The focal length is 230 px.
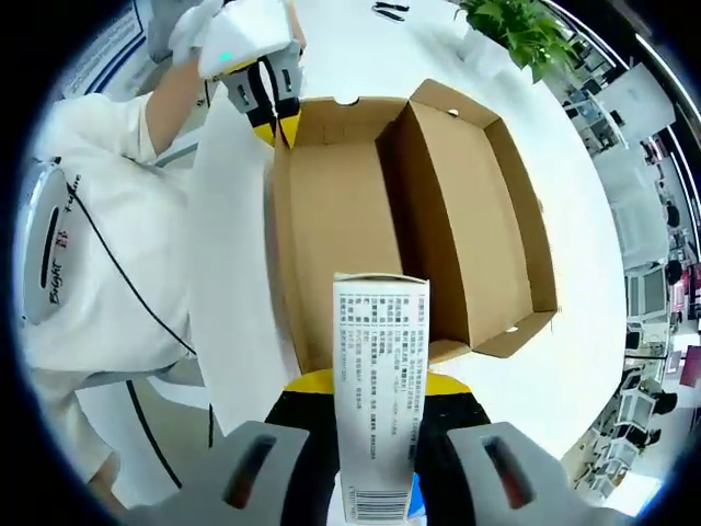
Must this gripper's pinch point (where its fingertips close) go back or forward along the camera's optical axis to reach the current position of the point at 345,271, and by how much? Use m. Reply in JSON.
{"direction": "forward", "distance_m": 0.135}

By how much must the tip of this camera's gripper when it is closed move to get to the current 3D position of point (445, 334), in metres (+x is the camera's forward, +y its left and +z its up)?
(0.103, -0.071, -0.018)

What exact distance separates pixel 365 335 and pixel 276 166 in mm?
197

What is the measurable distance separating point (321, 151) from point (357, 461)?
1.050 feet

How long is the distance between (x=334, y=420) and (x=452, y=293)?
177 mm

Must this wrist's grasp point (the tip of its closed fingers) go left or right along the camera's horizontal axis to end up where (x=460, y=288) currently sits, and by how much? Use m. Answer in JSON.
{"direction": "right", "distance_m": 0.074}

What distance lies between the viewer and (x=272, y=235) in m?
0.259

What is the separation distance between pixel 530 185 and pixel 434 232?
16.9 cm

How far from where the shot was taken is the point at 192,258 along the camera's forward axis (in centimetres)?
23.5

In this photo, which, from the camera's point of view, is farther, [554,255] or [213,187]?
[554,255]

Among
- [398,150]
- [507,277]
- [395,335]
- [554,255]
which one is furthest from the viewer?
[554,255]

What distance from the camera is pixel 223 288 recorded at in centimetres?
23.9

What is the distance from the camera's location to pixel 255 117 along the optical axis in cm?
17.6

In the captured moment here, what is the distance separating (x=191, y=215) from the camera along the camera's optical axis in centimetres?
24.1

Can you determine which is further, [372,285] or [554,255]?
[554,255]

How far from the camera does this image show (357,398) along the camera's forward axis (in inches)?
2.53

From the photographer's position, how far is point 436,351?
204 millimetres

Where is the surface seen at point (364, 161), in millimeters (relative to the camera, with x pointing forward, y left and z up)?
(289, 6, 142)

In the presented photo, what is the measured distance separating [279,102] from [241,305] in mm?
227

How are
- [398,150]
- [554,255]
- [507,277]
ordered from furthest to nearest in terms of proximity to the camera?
1. [554,255]
2. [398,150]
3. [507,277]

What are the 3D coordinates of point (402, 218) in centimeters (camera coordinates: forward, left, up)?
(28.4, -4.3, 6.0)

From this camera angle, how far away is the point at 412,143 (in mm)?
232

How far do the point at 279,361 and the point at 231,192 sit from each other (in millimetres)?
224

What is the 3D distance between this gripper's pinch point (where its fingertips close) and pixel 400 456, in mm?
68

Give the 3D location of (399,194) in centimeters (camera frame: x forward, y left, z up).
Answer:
(28.7, -4.0, 9.3)

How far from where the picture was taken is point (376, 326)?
0.067m

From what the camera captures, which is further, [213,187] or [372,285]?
[213,187]
